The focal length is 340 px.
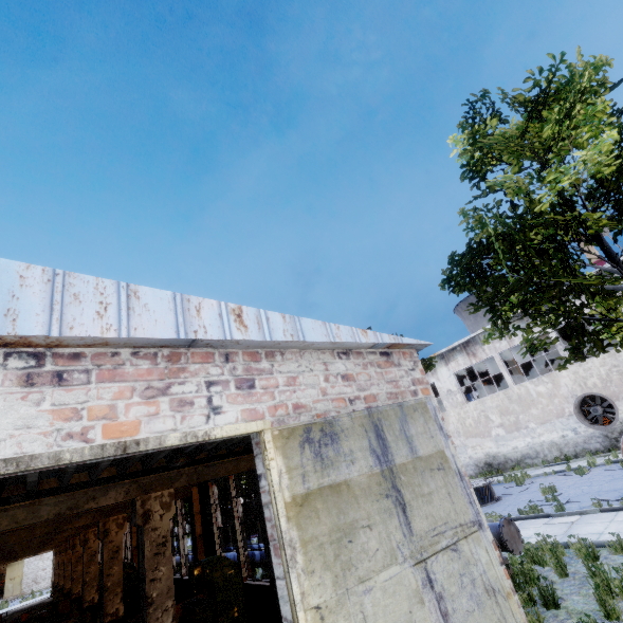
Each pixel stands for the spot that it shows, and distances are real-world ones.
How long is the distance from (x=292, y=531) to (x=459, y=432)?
91.5ft

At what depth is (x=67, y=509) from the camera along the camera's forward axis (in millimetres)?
7207

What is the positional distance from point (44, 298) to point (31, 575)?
6689 cm

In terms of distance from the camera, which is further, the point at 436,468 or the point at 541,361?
the point at 541,361

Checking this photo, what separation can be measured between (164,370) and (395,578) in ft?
10.9

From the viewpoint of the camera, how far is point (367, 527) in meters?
3.76

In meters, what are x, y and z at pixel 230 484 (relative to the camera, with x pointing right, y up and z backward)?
(-2.79, -6.01, -11.71)

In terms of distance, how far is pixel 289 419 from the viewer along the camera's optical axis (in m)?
4.17

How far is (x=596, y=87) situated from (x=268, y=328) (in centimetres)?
894

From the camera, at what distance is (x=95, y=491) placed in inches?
296

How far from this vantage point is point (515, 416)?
24.0 m

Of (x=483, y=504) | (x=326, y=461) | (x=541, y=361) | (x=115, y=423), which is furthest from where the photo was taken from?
(x=541, y=361)

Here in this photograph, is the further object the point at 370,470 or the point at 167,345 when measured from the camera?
the point at 370,470

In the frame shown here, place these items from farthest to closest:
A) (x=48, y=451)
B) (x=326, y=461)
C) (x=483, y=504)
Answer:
1. (x=483, y=504)
2. (x=326, y=461)
3. (x=48, y=451)

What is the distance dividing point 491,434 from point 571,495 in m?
12.4

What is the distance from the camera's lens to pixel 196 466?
28.9 feet

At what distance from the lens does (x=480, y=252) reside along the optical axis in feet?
22.7

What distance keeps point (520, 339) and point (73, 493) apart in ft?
86.6

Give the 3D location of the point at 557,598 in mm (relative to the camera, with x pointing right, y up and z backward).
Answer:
(4637, -5398, -6165)

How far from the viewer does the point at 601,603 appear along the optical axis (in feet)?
18.0

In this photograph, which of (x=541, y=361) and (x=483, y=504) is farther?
(x=541, y=361)

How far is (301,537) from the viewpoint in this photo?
11.3ft

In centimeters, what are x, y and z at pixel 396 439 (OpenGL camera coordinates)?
(114, -173, -449)
